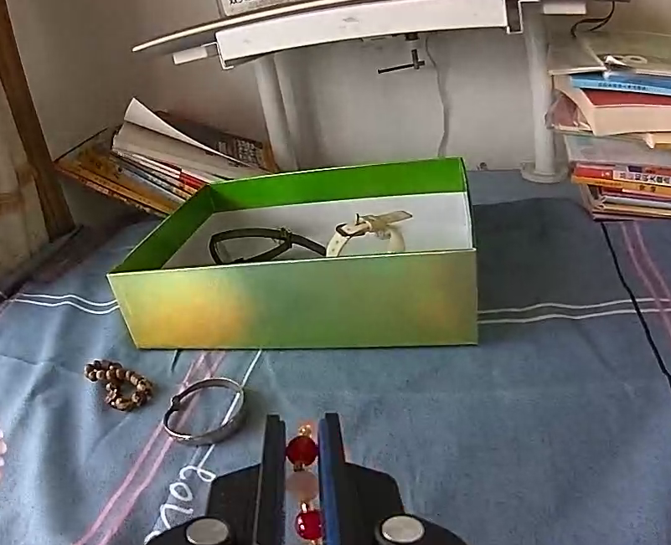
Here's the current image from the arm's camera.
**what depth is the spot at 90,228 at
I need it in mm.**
Approximately 686 mm

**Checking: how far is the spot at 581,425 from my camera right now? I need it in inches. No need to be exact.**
Approximately 10 in

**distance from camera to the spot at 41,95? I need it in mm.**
Approximately 616 mm

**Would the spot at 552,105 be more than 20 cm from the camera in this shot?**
Yes

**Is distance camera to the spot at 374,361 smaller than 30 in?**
Yes

